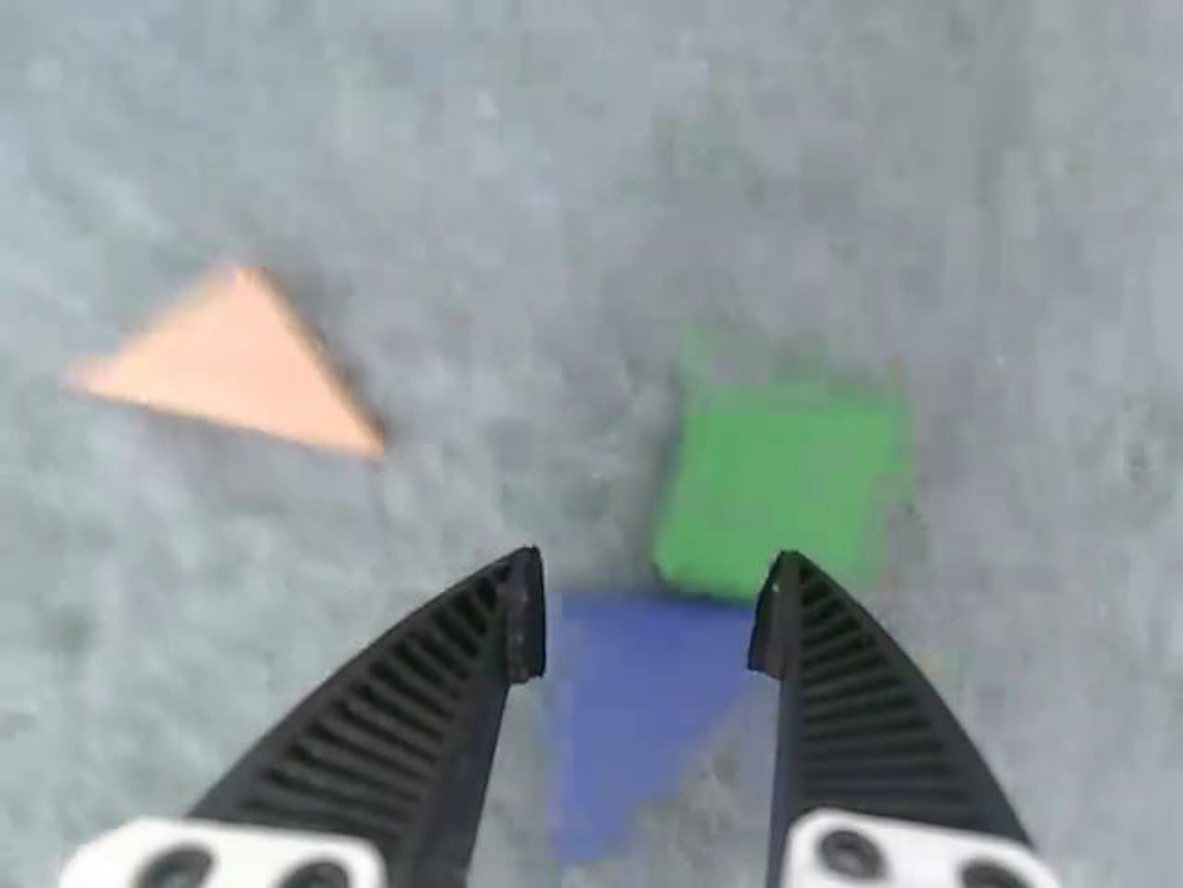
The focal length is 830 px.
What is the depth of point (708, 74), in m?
0.141
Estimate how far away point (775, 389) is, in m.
0.148
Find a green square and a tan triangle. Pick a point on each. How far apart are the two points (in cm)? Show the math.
Green square: pixel (786, 487), depth: about 14.1 cm
Tan triangle: pixel (231, 359), depth: about 13.2 cm
Gap across the image: about 9.2 cm
Depth gap = 14.1 - 13.2 = 0.9 cm
Straight-line distance = sqrt(gap across the image^2 + depth gap^2) = sqrt(9.2^2 + 0.9^2) = 9.2 cm
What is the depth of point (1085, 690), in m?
0.164
